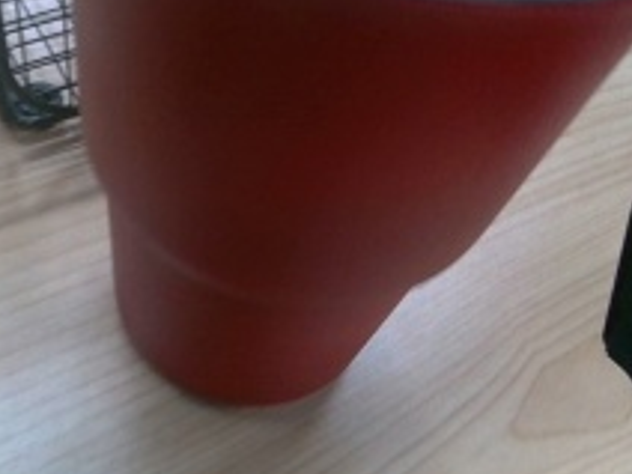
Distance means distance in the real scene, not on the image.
* **distance from point (73, 433) to point (251, 272):** 8.5 cm
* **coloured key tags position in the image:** No coloured key tags visible
* **d(the tumbler located at (305, 132), point (460, 278)):** 14.4 cm
